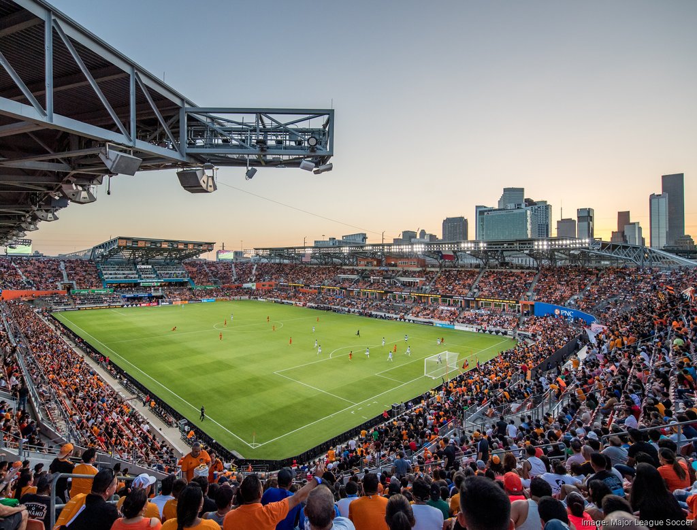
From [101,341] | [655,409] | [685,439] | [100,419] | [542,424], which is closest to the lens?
[685,439]

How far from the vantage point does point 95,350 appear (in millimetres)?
34125

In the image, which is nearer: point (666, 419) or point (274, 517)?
point (274, 517)

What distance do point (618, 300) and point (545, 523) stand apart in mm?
46544

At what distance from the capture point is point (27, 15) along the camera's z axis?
588 centimetres

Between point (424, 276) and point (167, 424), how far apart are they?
5344cm

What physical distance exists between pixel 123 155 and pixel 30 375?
18613mm

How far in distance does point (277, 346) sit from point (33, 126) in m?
34.7

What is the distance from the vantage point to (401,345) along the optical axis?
39969 millimetres

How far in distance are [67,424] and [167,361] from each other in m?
18.2

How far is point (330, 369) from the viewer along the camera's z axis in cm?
3161

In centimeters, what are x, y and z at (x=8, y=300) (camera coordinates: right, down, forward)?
(-5147, 536, 5581)

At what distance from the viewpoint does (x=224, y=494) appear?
13.6 feet

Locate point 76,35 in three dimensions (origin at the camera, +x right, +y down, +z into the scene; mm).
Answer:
(-4815, -4073, 6527)

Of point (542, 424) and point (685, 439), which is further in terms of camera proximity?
point (542, 424)

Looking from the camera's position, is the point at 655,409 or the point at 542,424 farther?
the point at 542,424

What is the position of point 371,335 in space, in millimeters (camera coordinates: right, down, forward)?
(2803, 8701, 45312)

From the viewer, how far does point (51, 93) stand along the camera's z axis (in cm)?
620

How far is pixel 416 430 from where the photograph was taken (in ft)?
57.8

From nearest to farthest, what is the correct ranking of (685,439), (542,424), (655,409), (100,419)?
(685,439)
(655,409)
(542,424)
(100,419)

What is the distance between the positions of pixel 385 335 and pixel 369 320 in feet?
38.7

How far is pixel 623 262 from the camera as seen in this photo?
48438mm

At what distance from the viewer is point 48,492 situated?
563 centimetres
